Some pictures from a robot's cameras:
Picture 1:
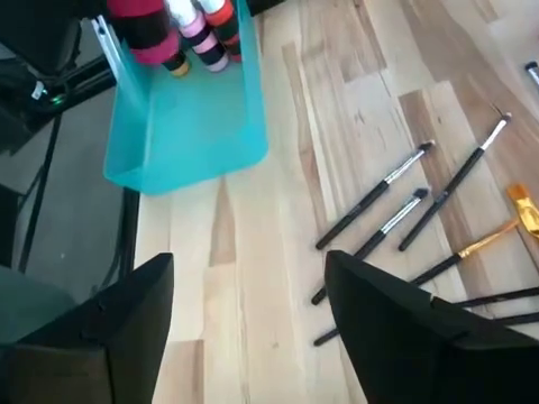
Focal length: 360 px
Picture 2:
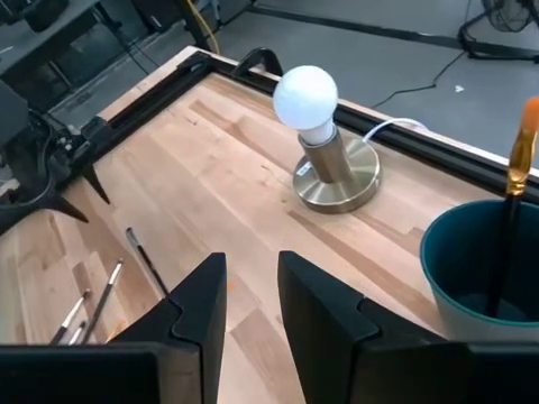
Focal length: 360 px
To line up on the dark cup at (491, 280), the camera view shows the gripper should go down.
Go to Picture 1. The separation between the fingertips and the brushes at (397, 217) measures 23.4 centimetres.
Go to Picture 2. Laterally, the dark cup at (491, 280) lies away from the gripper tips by 16.6 centimetres right.
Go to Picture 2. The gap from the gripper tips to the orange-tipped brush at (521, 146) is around 18.8 centimetres.
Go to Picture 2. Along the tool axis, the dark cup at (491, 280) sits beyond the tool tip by 10.9 centimetres.
